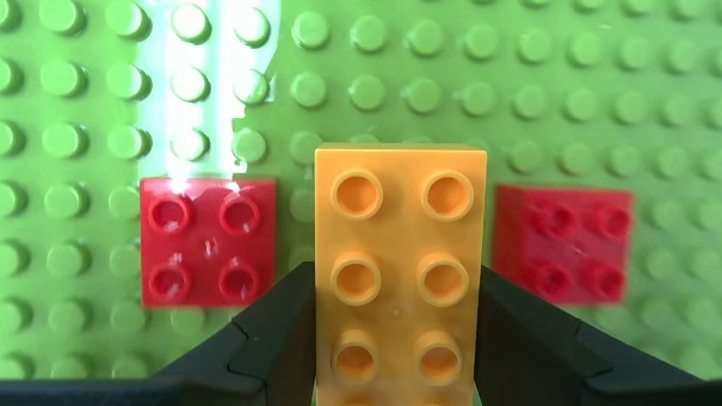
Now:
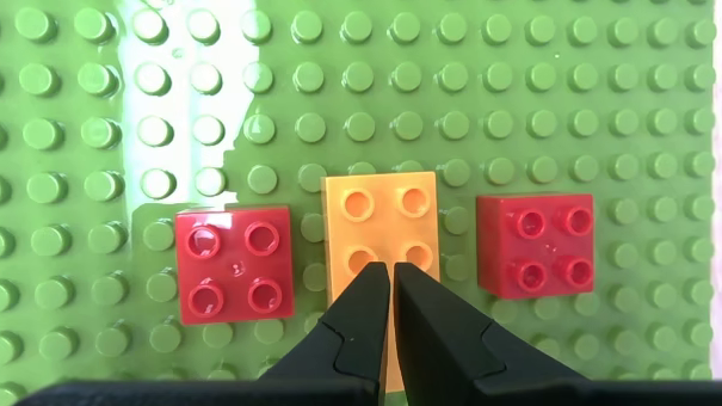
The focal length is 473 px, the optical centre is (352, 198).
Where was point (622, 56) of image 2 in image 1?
[682, 32]
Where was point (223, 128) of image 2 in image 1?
[208, 83]
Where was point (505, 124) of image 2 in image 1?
[537, 102]
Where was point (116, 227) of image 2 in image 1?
[78, 189]
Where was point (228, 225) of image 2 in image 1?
[201, 196]
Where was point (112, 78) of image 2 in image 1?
[81, 14]
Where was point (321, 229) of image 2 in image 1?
[313, 209]
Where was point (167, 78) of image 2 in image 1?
[145, 19]
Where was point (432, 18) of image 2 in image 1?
out of view
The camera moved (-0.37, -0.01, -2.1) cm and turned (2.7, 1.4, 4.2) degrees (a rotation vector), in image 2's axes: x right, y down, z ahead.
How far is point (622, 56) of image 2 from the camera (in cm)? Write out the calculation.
In image 1: (682, 32)
Lens distortion: small
Without the rotation = (682, 32) rotated by (-2.7, -1.4, -4.2) degrees = (648, 37)
Shift in x = 648 − 622 = 26 px
Pixels from centre = 648 − 352 = 296 px
Depth = (focal length × move right − pixels from centre × move ahead) ÷ shift = (473 × (-0.37) − 296 × (-2.1)) ÷ 26 = (-175.01 − (-621.6)) ÷ 26 = 446.59 ÷ 26 = 17.2 cm
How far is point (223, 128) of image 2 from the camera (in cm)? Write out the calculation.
In image 1: (208, 83)
Lens distortion: small
Without the rotation = (208, 83) rotated by (-2.7, -1.4, -4.2) degrees = (190, 117)
Shift in x = 190 − 223 = -33 px
Pixels from centre = 190 − 352 = -162 px
Depth = (focal length × move right − pixels from centre × move ahead) ÷ shift = (473 × (-0.37) − (-162) × (-2.1)) ÷ (-33) = (-175.01 − 340.2) ÷ (-33) = -515.21 ÷ (-33) = 15.6 cm
